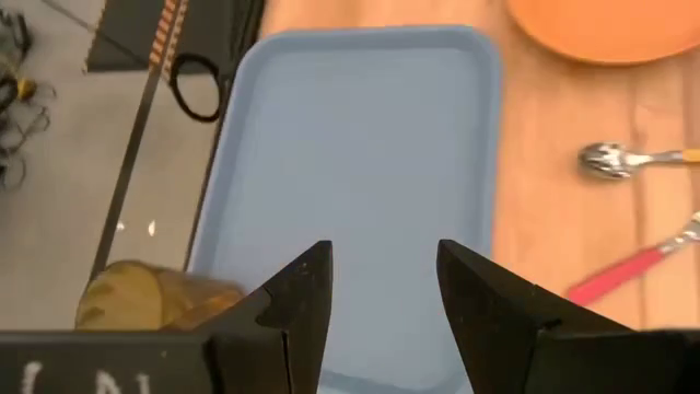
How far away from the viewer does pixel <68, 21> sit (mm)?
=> 2104 mm.
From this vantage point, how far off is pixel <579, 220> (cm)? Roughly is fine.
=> 38 cm.
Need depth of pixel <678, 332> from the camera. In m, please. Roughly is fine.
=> 0.04 m.
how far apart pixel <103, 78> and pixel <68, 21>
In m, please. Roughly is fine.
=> 0.58 m.
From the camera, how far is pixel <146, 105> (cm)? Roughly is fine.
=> 178 cm.
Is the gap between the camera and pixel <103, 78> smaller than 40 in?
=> No.
